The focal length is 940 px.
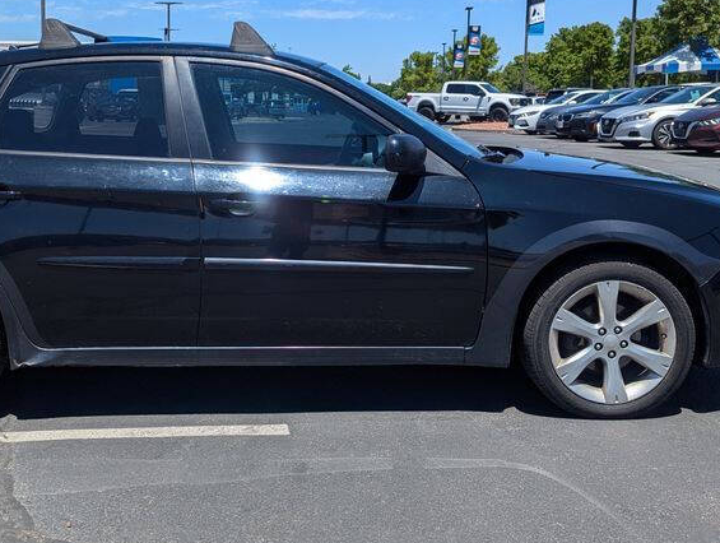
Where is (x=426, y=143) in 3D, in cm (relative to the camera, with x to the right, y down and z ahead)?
(29, -56, 410)

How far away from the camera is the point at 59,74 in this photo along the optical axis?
13.2 ft

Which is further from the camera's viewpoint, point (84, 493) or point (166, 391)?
point (166, 391)

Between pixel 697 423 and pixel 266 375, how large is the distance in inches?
79.1

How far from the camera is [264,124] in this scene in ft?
13.4

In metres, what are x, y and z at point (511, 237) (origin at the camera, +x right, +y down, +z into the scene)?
(0.64, -0.15, 4.05)

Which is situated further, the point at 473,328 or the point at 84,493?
the point at 473,328

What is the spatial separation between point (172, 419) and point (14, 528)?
108 centimetres

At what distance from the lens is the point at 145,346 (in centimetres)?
402

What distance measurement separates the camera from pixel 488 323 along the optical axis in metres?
4.13

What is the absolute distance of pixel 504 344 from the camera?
418cm

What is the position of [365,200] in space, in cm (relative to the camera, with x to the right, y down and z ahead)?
(2, -30, 397)

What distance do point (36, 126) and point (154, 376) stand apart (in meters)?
1.44

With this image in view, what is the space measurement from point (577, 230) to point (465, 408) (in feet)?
3.22

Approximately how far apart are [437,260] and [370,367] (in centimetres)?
120

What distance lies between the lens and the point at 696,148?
813 inches

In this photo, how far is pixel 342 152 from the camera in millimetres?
4105

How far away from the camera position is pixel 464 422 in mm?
4251

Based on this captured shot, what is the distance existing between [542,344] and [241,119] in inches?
63.9

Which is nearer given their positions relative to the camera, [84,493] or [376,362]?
[84,493]

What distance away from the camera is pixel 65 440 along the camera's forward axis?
12.8 feet
